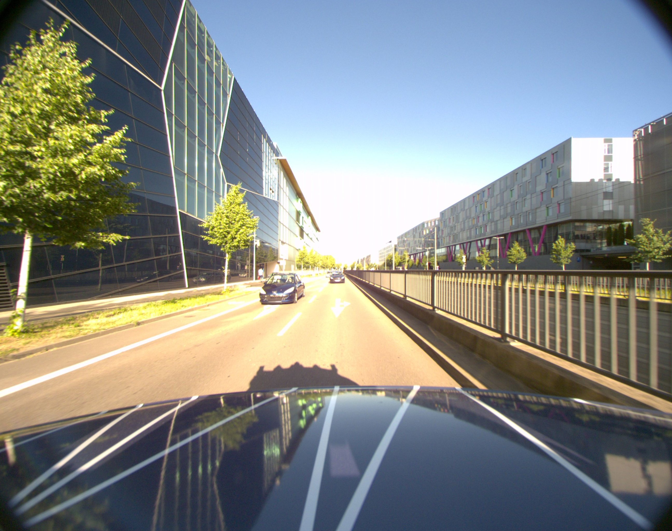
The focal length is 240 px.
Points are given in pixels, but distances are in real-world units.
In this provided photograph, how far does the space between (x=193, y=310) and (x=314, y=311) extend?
528 cm

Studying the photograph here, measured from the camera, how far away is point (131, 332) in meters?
7.15

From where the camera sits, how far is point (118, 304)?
11.2 meters

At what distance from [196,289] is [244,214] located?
8.25m

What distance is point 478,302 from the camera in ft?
12.7

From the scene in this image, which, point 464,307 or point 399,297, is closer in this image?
point 464,307

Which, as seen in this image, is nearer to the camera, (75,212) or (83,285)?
(75,212)

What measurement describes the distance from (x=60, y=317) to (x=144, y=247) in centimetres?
696

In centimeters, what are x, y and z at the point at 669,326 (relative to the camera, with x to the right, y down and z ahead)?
(1011, 176, 717)

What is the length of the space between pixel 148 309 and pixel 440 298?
11368 millimetres

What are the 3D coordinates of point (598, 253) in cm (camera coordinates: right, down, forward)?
(4730, -266, 4276)

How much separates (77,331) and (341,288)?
53.1 ft

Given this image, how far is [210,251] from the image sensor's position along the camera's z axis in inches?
844

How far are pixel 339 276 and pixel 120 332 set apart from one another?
2323 cm

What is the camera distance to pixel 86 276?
1095 cm

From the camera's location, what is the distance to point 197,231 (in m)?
19.5

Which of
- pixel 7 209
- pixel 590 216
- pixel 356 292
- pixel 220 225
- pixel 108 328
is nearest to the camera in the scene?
pixel 7 209

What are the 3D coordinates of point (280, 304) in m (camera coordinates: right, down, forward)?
(-2.58, 1.66, 10.78)

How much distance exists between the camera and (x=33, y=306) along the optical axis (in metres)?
9.03

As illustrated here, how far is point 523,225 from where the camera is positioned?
5905cm

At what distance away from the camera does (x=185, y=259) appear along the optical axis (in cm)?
1789

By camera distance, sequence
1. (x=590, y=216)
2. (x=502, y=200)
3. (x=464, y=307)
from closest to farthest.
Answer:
(x=464, y=307) < (x=590, y=216) < (x=502, y=200)

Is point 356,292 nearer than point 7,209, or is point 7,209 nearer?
point 7,209
